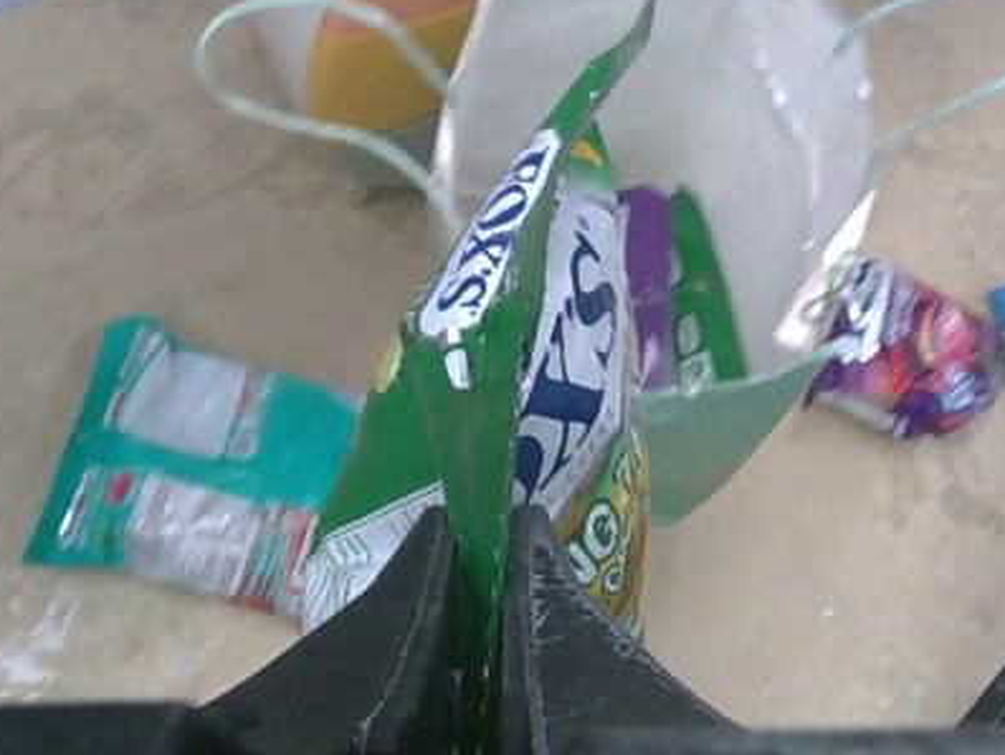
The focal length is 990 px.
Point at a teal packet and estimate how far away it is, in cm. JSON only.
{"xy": [201, 464], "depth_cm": 49.6}
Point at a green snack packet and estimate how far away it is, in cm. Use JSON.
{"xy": [505, 396], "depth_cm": 13.4}
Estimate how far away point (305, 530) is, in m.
0.498
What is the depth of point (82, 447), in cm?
49.1
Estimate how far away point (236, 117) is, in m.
0.618
